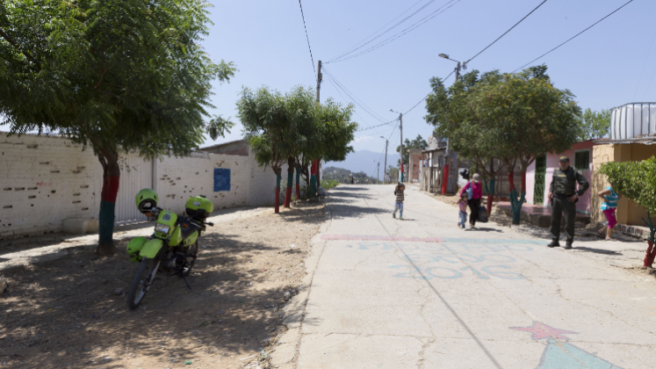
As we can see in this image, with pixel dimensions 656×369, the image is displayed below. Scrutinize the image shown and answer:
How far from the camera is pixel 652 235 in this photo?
6961 mm

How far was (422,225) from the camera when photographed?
12844 mm

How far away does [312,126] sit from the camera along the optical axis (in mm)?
15438

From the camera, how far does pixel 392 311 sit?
4.89 metres

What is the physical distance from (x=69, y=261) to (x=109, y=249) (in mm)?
634

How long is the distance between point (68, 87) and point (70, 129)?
1.89 metres

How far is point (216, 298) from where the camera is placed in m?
5.67

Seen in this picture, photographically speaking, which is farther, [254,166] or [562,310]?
[254,166]

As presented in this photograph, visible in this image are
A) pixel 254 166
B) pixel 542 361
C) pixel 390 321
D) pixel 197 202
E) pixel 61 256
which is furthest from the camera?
pixel 254 166

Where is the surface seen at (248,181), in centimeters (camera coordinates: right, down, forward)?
(-376, -15, 2014)

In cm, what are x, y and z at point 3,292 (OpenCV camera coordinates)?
(-433, 144, 566)

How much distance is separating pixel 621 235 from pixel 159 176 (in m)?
13.5

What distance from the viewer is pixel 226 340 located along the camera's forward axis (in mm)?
4316

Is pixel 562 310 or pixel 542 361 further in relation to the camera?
pixel 562 310

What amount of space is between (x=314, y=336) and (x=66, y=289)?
3.99 meters

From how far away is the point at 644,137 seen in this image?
36.1 ft

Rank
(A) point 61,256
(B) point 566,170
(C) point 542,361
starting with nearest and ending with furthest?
(C) point 542,361
(A) point 61,256
(B) point 566,170

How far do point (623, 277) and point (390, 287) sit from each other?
3.86 meters

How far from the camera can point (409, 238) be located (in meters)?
10.3

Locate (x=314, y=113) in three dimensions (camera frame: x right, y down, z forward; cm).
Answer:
(-50, -266, 1596)

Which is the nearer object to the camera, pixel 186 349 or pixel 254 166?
pixel 186 349

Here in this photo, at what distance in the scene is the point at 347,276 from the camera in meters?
6.53

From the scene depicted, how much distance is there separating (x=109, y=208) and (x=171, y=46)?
123 inches
